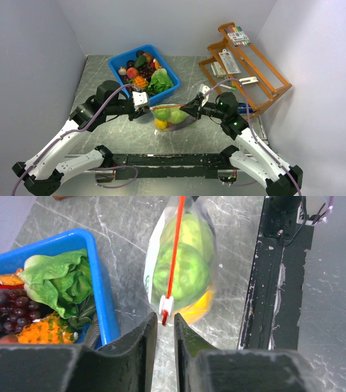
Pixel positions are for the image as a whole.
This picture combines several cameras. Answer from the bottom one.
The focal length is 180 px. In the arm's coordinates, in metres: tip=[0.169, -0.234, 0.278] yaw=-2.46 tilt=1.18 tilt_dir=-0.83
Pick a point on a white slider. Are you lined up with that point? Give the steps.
White slider: at (166, 305)
Where the gripper would land if it went straight down: (165, 315)
Offset right in the image ≈ 0.002 m
Offset up in the image ≈ 0.007 m
Image right, in the arm's axes = (cos(yaw), sin(yaw)) = (cos(-2.46), sin(-2.46)) = (-0.777, -0.630)
Image up, in the arm's axes = (-sin(yaw), cos(yaw)) = (0.630, -0.777)
Move = offset right × image right + offset up × image up = 0.002 × (-0.777, -0.630) + 0.007 × (0.630, -0.777) = (0.003, -0.007) m
Goal = tip + move = (0.169, -0.234) + (0.003, -0.007) = (0.172, -0.241) m
Distance to move = √(0.003² + (-0.007)²) = 0.008 m
Lined up (within 0.02 m)? 0.008 < 0.02, so yes
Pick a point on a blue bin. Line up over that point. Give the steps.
Blue bin: at (97, 278)
Where the gripper would land if it went straight down: (165, 315)
Offset right in the image ≈ -0.159 m
Offset up in the image ≈ 0.098 m
Image right, in the arm's axes = (cos(yaw), sin(yaw)) = (cos(-2.46), sin(-2.46)) = (-0.777, -0.630)
Image up, in the arm's axes = (-sin(yaw), cos(yaw)) = (0.630, -0.777)
Move = offset right × image right + offset up × image up = -0.159 × (-0.777, -0.630) + 0.098 × (0.630, -0.777) = (0.185, 0.024) m
Goal = tip + move = (0.169, -0.234) + (0.185, 0.024) = (0.354, -0.210) m
Distance to move = √(0.185² + 0.024²) = 0.187 m
Lined up before the move (within 0.02 m)? 0.187 ≥ 0.02, so no
